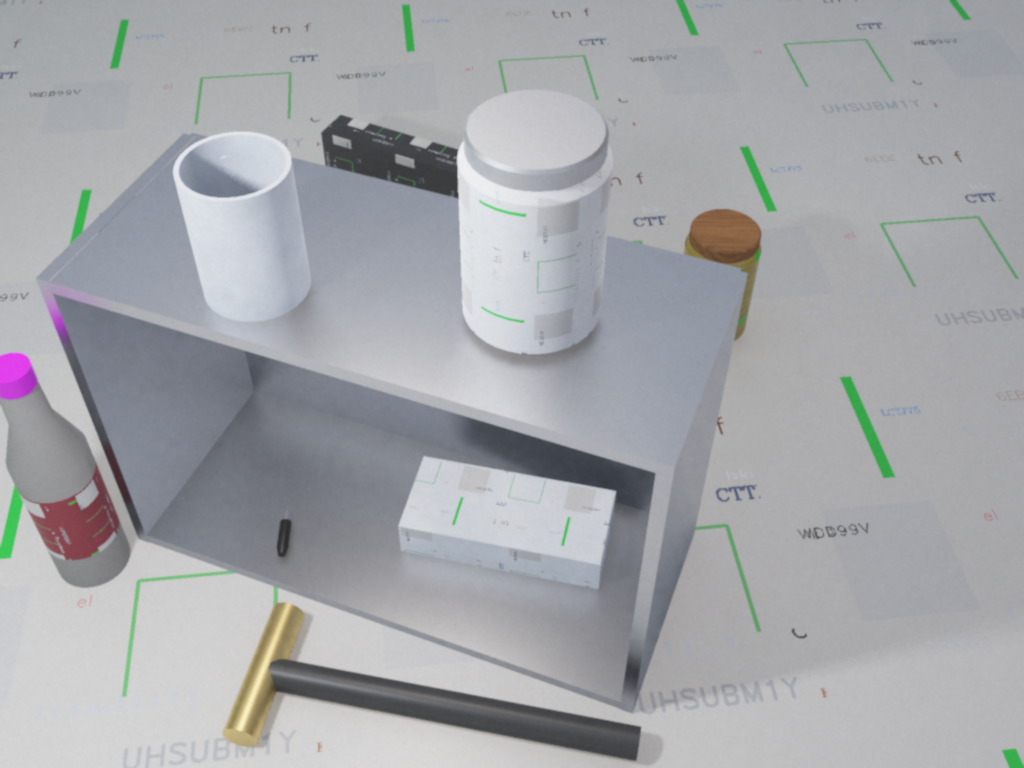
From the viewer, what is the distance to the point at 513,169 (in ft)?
2.025

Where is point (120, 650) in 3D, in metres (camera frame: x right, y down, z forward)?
(-0.311, 0.211, 0.907)

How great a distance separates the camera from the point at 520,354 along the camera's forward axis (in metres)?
0.719

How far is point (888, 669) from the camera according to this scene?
89.9 centimetres

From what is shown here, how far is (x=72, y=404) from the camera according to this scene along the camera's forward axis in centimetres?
108.8

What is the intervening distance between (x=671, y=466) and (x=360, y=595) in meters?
0.370

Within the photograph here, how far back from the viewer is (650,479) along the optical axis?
3.148ft

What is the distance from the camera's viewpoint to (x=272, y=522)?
98.1 centimetres

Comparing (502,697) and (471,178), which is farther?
(502,697)

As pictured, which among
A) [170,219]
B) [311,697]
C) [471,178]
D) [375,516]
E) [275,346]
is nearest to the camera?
[471,178]

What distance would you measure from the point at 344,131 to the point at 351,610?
1.807 ft

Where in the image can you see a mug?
[244,230]

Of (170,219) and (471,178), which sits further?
(170,219)

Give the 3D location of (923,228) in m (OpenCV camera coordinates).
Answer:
(0.459, -0.174, 1.276)

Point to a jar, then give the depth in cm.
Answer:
[533,219], 63.4 cm

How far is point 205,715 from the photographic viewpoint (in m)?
0.869

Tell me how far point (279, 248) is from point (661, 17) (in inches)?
41.10

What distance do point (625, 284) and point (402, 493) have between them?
13.24 inches

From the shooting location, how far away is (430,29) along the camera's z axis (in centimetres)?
156.7
